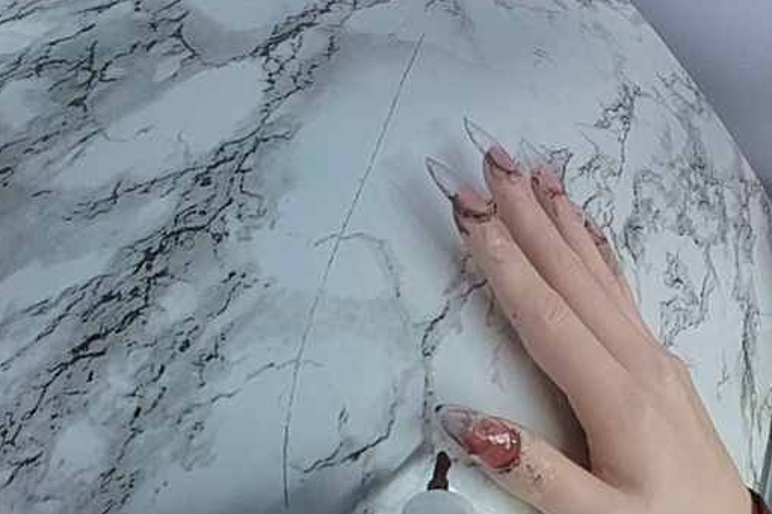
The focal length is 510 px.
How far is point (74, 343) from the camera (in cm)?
9.4
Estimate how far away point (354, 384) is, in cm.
13.0
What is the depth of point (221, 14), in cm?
14.7
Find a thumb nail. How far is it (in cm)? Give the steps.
Location: (487, 437)
Endpoints: (468, 452), (490, 416)
Apparent span = sqrt((490 - 468)**2 + (452 - 416)**2) = 42 px
Physical span ~ 1.1 cm
Depth = focal length * physical span / apparent span = 510 * 1.1 / 42 = 13.4 cm
